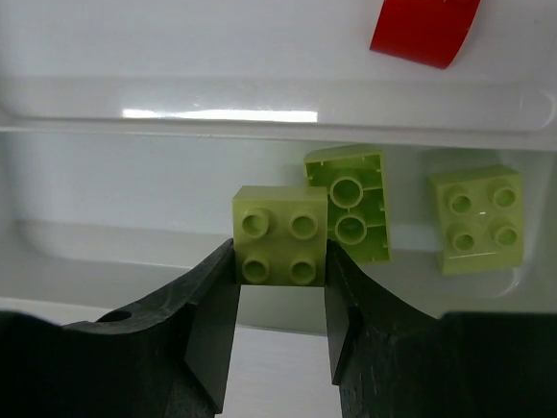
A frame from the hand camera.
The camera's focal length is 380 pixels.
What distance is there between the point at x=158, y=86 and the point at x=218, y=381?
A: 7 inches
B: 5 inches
B
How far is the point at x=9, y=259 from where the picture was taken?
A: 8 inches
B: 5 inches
A
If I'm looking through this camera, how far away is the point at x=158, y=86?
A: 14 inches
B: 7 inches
B
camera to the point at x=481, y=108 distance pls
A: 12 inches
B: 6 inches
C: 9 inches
B
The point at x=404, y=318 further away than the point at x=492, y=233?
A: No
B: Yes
A
